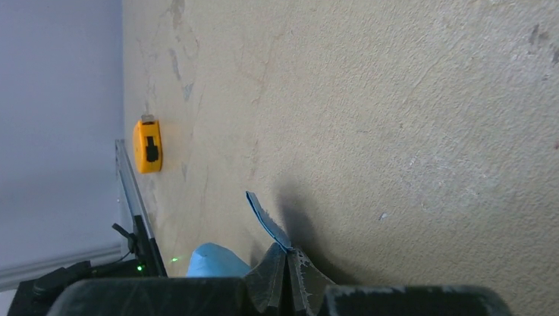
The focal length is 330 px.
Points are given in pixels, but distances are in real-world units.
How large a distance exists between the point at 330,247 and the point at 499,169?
0.073m

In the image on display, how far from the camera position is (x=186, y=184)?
0.981ft

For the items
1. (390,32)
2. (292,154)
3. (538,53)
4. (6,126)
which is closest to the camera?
(538,53)

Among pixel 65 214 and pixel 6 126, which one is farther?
pixel 65 214

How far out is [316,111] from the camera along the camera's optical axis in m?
0.131

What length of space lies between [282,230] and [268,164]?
1.32 inches

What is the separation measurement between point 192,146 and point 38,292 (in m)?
0.273

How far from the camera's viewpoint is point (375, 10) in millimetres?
102

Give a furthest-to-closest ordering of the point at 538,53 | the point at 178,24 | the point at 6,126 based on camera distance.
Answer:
the point at 6,126
the point at 178,24
the point at 538,53

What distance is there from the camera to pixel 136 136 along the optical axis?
374mm

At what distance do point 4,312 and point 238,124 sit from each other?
1.194ft

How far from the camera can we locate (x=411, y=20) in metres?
0.091

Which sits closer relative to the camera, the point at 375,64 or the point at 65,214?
the point at 375,64

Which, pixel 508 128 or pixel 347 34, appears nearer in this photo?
pixel 508 128

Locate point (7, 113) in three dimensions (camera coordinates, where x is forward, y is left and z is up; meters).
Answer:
(0.528, 0.426, 0.070)

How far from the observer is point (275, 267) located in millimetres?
101

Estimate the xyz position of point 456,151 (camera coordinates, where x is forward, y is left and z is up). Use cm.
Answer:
(8.3, -4.6, 0.2)

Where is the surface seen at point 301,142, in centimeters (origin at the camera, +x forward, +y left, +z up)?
(14.2, -1.0, 0.6)

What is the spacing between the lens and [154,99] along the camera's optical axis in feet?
1.231

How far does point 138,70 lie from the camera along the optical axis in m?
0.442

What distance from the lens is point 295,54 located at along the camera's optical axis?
14.0cm

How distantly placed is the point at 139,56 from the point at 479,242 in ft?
1.446

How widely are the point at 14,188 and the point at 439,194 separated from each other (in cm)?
72.6
